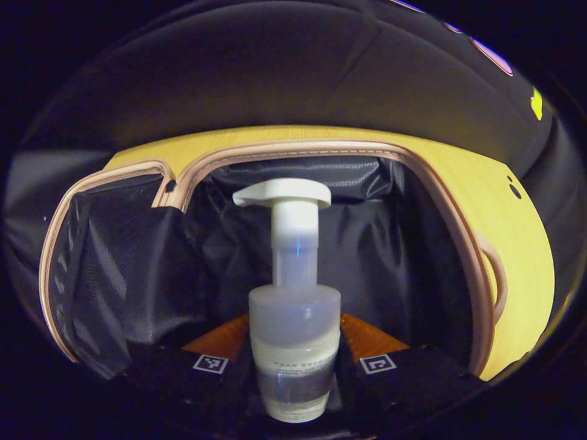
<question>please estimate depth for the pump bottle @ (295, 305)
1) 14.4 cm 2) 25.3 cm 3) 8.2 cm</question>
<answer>3) 8.2 cm</answer>
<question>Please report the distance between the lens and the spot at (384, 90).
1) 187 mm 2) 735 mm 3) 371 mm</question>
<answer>1) 187 mm</answer>
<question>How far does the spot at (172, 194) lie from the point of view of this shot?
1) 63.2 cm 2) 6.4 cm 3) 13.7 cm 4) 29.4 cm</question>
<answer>3) 13.7 cm</answer>
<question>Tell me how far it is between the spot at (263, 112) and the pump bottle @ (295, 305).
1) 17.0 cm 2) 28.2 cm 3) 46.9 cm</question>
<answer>2) 28.2 cm</answer>
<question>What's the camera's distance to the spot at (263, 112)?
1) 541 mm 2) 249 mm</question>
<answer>2) 249 mm</answer>
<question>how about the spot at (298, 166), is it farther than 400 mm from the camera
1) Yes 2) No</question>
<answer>2) No</answer>
